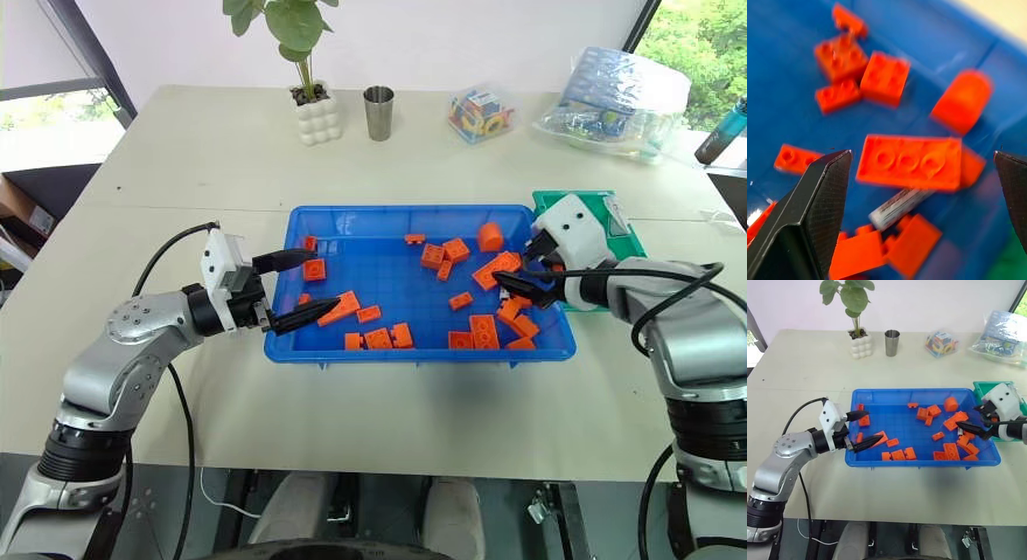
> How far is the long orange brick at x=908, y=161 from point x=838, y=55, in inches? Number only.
4.2
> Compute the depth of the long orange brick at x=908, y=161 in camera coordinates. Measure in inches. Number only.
5.5
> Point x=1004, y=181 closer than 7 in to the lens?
yes
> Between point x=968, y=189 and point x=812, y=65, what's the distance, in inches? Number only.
6.3
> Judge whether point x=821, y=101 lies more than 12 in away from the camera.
no
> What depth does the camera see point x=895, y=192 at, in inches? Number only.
6.0
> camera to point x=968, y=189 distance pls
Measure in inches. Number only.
6.2
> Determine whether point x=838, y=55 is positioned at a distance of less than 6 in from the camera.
no
